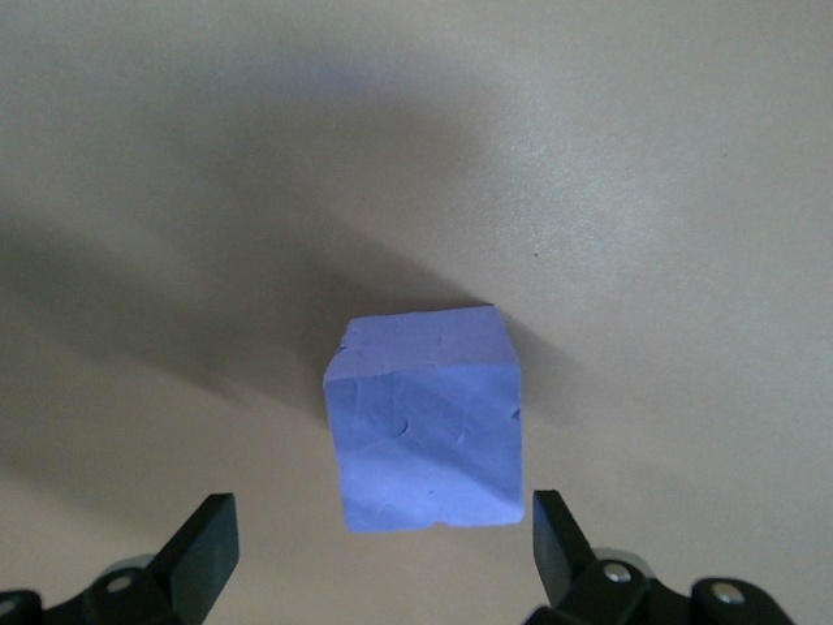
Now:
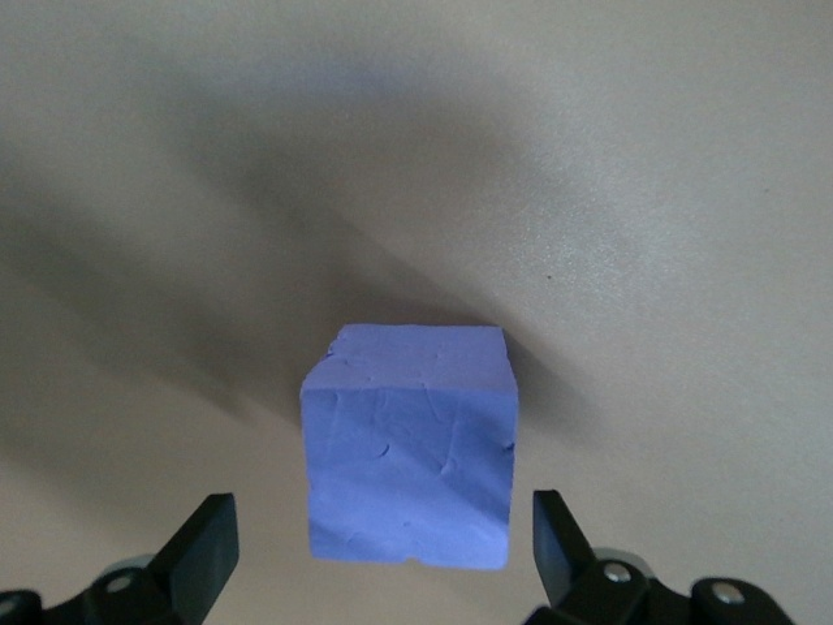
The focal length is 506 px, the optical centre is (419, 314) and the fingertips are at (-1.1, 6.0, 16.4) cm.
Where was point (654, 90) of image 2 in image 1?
[614, 73]
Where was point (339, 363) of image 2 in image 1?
[353, 355]
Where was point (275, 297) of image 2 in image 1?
[280, 298]
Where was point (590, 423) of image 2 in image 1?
[586, 385]
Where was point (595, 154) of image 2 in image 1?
[567, 137]
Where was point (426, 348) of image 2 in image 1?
[430, 332]
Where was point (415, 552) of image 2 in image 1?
[441, 516]
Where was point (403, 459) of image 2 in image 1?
[422, 433]
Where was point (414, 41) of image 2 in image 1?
[389, 49]
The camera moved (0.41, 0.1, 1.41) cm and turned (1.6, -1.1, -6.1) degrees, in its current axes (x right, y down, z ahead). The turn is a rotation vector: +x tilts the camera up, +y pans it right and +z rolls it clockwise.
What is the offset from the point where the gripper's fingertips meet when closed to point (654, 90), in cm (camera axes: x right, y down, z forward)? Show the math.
Match in image 1: (614, 73)
Lens distortion: small
Corrected for the turn = (614, 73) rotated by (-1.6, 1.1, 6.1) degrees = (647, 111)
Parallax in y = 111 - 90 = 21 px
Pixels from centre = 111 - 314 = -203 px
Depth = (focal length · move down - pixels from centre · move ahead) / parallax = (506 · 0.1 - (-203) · 1.41) / 21 = (50.6 - (-286.23)) / 21 = 336.83 / 21 = 16.0 cm
Right of the camera = (x - centre x) · depth / focal length = (654 - 419) · 16.0 / 506 = 7.4 cm
Down from the camera = (y - centre y) · depth / focal length = (90 - 314) · 16.0 / 506 = -7.1 cm
From the fingertips = (right, down, depth) - fingertips = (7.4, -7.1, 16.0) - (-1.1, 6.0, 16.4) = (8.5, -13.1, -0.4) cm
Between the fingers? no
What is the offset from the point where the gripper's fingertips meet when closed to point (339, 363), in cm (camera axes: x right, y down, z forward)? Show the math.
Match in image 1: (353, 355)
Lens distortion: small
Corrected for the turn = (353, 355) rotated by (-1.6, 1.1, 6.1) degrees = (358, 362)
Parallax in x = 358 - 339 = 19 px
Pixels from centre = 358 - 419 = -61 px
Depth = (focal length · move right - pixels from centre · move ahead) / parallax = (506 · 0.41 - (-61) · 1.41) / 19 = (207.46 - (-86.01)) / 19 = 293.47 / 19 = 15.4 cm
Right of the camera = (x - centre x) · depth / focal length = (339 - 419) · 15.4 / 506 = -2.4 cm
Down from the camera = (y - centre y) · depth / focal length = (363 - 314) · 15.4 / 506 = 1.5 cm
From the fingertips = (right, down, depth) - fingertips = (-2.4, 1.5, 15.4) - (-1.1, 6.0, 16.4) = (-1.3, -4.5, -1.0) cm
Between the fingers? no
